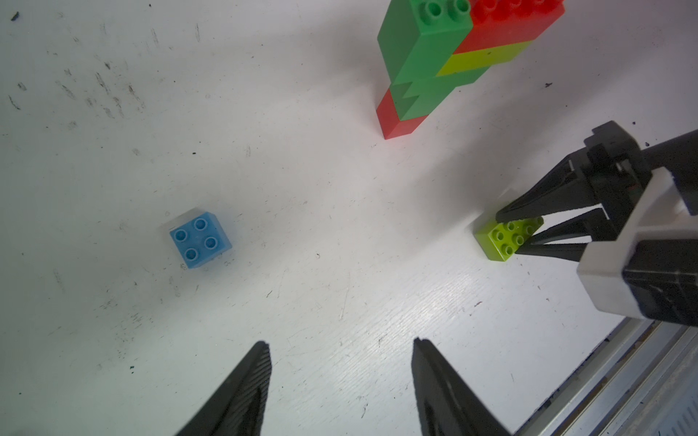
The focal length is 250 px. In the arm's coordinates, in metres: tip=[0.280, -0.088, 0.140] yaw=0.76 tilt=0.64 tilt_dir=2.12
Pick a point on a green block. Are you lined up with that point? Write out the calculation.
Green block: pixel (425, 28)
Spot straight below the gripper: (322, 297)
Error right in the image ≈ 0.040 m
Error up in the image ≈ 0.139 m
Image right, in the arm's axes = (cos(yaw), sin(yaw)) = (cos(0.76), sin(0.76)) = (0.725, 0.689)
Image up, in the arm's axes = (-sin(yaw), cos(yaw)) = (-0.689, 0.725)
Move = error right × image right + error up × image up = 0.040 × (0.725, 0.689) + 0.139 × (-0.689, 0.725) = (-0.067, 0.128) m
New position = tip + move = (0.280, -0.088) + (-0.067, 0.128) = (0.213, 0.040) m
Length of the move = √((-0.067)² + 0.128²) = 0.144 m
Lined up (within 0.02 m)? 0.144 ≥ 0.02, so no
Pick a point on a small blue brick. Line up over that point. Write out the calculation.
Small blue brick: pixel (200, 238)
Spot straight below the gripper: (322, 297)
Error right in the image ≈ -0.100 m
Error up in the image ≈ 0.048 m
Image right, in the arm's axes = (cos(yaw), sin(yaw)) = (cos(0.76), sin(0.76)) = (0.725, 0.689)
Image up, in the arm's axes = (-sin(yaw), cos(yaw)) = (-0.689, 0.725)
Move = error right × image right + error up × image up = -0.100 × (0.725, 0.689) + 0.048 × (-0.689, 0.725) = (-0.106, -0.034) m
New position = tip + move = (0.280, -0.088) + (-0.106, -0.034) = (0.174, -0.122) m
Length of the move = √((-0.106)² + (-0.034)²) = 0.111 m
Already lined up (within 0.02 m)? 0.111 ≥ 0.02, so no
